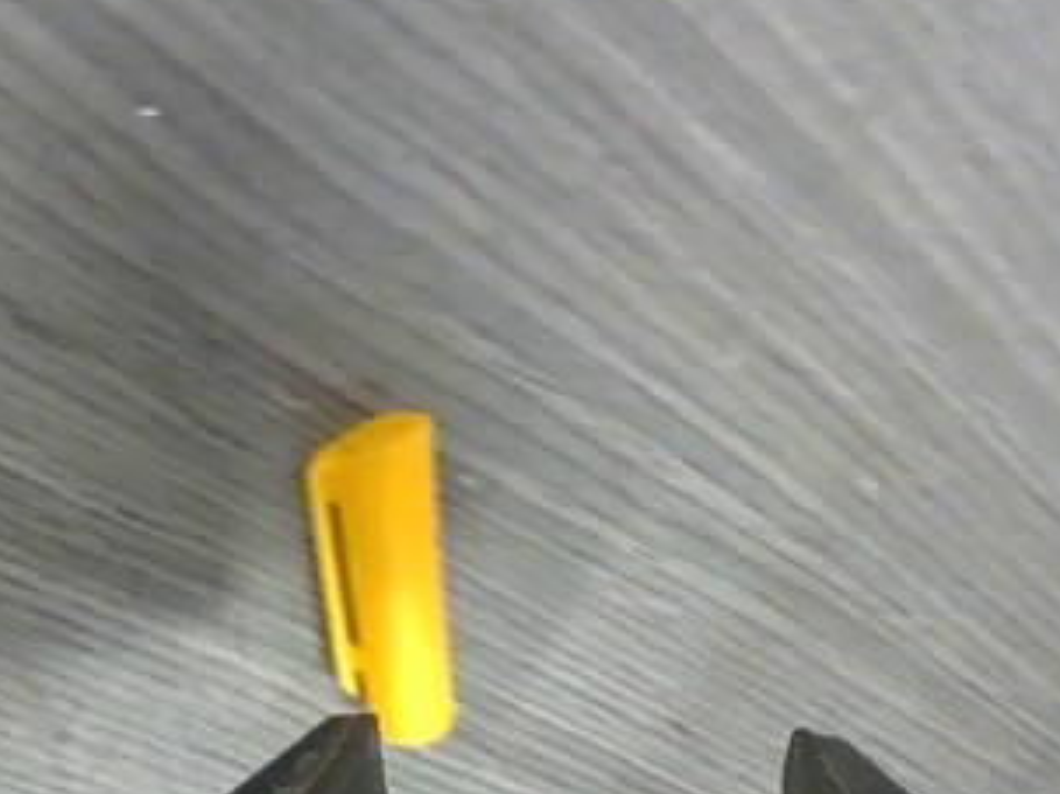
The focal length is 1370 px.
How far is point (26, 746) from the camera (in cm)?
15.8
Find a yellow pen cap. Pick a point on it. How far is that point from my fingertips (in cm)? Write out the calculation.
Where the fingertips would meet: pixel (578, 752), depth ~ 14.9 cm
Yellow pen cap: pixel (376, 494), depth ~ 15.9 cm
Forward = object depth - fingertip depth = 15.9 - 14.9 = 1.0 cm
Right of the fingertips ~ -2.4 cm
Down from the fingertips ~ -2.9 cm
Distance = sqrt(forward**2 + right**2 + down**2) = sqrt(1.0**2 + (-2.4)**2 + (-2.9)**2) = 3.9 cm
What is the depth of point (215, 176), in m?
0.146
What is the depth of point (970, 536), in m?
0.230
